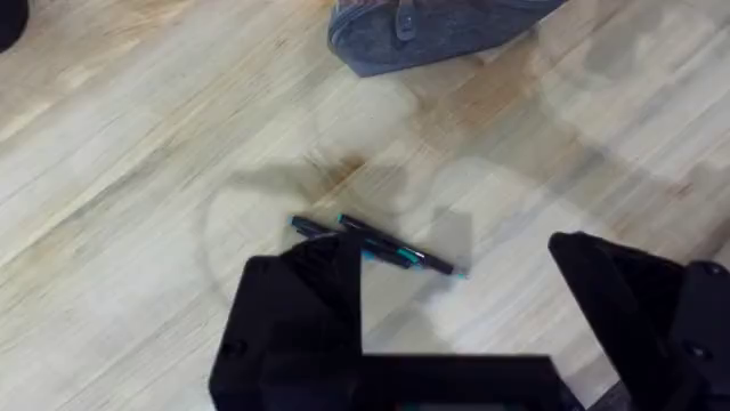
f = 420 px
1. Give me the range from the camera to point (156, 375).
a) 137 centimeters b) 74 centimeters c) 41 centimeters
c)
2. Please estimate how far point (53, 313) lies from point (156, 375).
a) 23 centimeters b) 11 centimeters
b)
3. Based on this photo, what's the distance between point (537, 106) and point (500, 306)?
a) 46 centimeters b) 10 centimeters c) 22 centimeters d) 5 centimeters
c)
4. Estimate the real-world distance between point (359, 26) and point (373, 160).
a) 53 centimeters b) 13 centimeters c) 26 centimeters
b)
